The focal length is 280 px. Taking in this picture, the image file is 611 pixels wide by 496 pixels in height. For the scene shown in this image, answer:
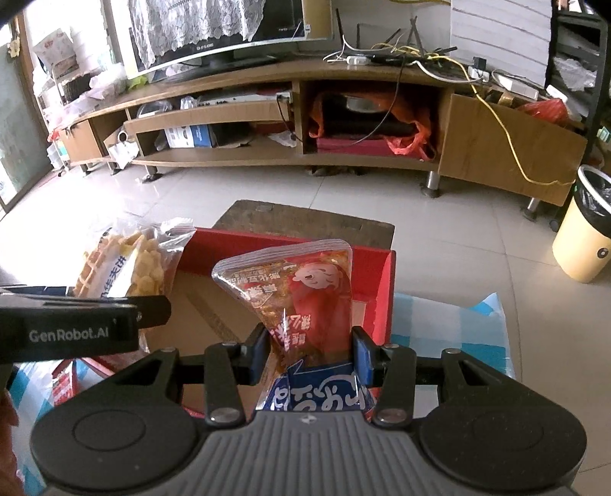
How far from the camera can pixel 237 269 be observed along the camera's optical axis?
0.479ft

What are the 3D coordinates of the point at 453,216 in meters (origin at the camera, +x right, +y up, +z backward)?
(0.439, 0.147, -0.771)

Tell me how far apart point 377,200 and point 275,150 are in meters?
0.358

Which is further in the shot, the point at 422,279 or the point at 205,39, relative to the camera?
the point at 205,39

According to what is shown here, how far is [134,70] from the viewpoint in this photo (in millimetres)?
843

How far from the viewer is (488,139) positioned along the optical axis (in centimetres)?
56.3

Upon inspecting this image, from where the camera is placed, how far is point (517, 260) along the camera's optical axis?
641mm

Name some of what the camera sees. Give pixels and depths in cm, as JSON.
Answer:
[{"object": "red snack pouch", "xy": [306, 294], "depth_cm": 13.4}, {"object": "waffle packet", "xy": [122, 267], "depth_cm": 15.4}, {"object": "bare cardboard floor", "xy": [202, 317], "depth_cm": 29.6}]

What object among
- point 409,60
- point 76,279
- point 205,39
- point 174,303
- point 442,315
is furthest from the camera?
point 205,39

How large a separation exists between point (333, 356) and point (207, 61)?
126.1 cm

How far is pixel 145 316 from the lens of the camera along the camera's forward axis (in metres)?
0.137

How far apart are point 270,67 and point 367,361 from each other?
88.0 cm

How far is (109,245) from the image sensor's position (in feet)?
0.531

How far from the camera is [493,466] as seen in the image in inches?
1.33

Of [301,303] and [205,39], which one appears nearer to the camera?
[301,303]

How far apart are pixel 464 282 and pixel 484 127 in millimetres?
394

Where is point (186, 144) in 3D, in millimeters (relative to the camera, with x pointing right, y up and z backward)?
(-462, 460, -952)

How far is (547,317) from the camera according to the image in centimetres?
51.5
